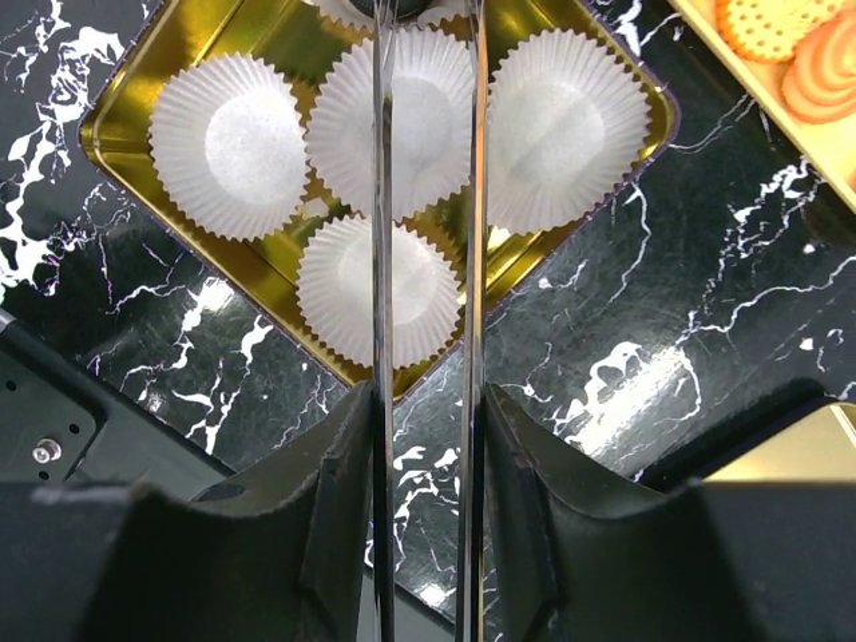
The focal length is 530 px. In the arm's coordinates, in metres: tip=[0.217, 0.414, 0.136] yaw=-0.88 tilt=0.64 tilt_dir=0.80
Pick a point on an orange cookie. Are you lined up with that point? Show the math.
Orange cookie: pixel (763, 30)
Going straight down, the gripper lands at: (444, 325)
Error right in the image ~ 0.129 m
Error up in the image ~ 0.120 m
Image right, in the arm's axes = (cos(yaw), sin(yaw)) = (cos(-0.88), sin(-0.88)) = (0.637, -0.771)
Image up, in the arm's axes = (-sin(yaw), cos(yaw)) = (0.771, 0.637)
Move = error right * image right + error up * image up = 0.129 * (0.637, -0.771) + 0.120 * (0.771, 0.637) = (0.175, -0.023) m
Goal = tip + move = (0.217, 0.414) + (0.175, -0.023) = (0.392, 0.391) m
Length of the move = sqrt(0.175**2 + (-0.023)**2) = 0.177 m
Lined up (within 0.02 m)? 0.177 >= 0.02, so no
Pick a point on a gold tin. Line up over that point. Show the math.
Gold tin: pixel (284, 32)
Going straight down, the gripper lands at: (444, 325)
Error right in the image ~ -0.073 m
Error up in the image ~ 0.129 m
Image right, in the arm's axes = (cos(yaw), sin(yaw)) = (cos(-0.88), sin(-0.88)) = (0.637, -0.771)
Image up, in the arm's axes = (-sin(yaw), cos(yaw)) = (0.771, 0.637)
Move = error right * image right + error up * image up = -0.073 * (0.637, -0.771) + 0.129 * (0.771, 0.637) = (0.053, 0.138) m
Goal = tip + move = (0.217, 0.414) + (0.053, 0.138) = (0.270, 0.552) m
Length of the move = sqrt(0.053**2 + 0.138**2) = 0.148 m
Lined up before moving (within 0.02 m)? 0.148 >= 0.02, so no
